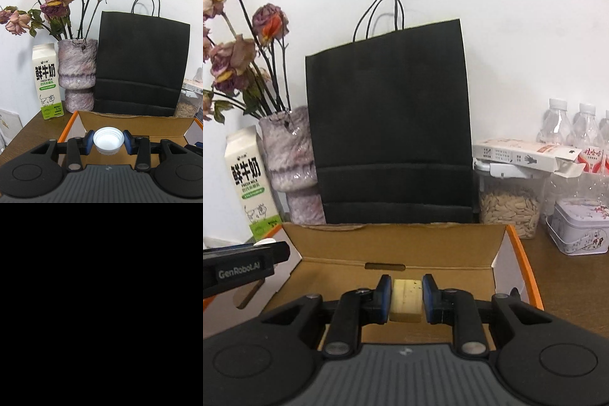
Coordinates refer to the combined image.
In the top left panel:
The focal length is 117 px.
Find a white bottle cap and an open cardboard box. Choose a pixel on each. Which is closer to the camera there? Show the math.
White bottle cap: pixel (108, 140), depth ≈ 12.7 cm
Open cardboard box: pixel (137, 124), depth ≈ 28.0 cm
Comparison: 12.7 < 28.0
Closer to the camera: white bottle cap
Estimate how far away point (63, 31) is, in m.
0.262
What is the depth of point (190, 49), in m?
0.329
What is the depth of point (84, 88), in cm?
33.1
